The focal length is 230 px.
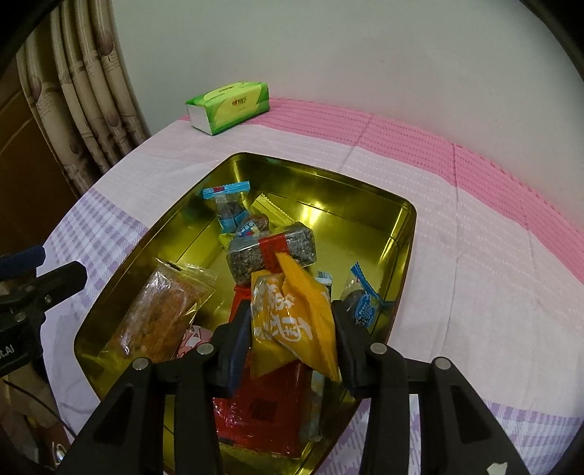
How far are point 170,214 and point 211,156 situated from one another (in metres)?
0.165

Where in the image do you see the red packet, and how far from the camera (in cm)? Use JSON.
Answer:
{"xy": [263, 402], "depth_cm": 9.7}

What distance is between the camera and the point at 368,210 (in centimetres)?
17.9

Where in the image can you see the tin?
(405, 234)

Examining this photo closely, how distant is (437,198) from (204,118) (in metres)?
0.365

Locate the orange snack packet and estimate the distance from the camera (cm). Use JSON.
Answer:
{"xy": [292, 322], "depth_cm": 8.6}

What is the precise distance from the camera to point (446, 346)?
0.415ft

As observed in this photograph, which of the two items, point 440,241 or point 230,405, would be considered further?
point 440,241

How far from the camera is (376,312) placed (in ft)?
0.435

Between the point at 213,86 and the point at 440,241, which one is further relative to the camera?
the point at 213,86

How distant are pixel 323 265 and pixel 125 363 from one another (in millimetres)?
163

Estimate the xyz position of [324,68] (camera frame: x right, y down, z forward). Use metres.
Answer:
(0.068, -0.332, 0.324)

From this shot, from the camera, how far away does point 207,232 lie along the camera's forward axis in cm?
20.2

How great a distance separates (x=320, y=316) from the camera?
87mm

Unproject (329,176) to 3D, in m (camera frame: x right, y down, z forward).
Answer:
(0.033, -0.055, 0.175)

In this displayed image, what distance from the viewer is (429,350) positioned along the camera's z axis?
127mm

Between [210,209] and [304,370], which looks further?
[210,209]

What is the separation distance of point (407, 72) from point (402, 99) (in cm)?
5.4

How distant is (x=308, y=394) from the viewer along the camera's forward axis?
4.14 inches

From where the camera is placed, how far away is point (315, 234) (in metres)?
0.194
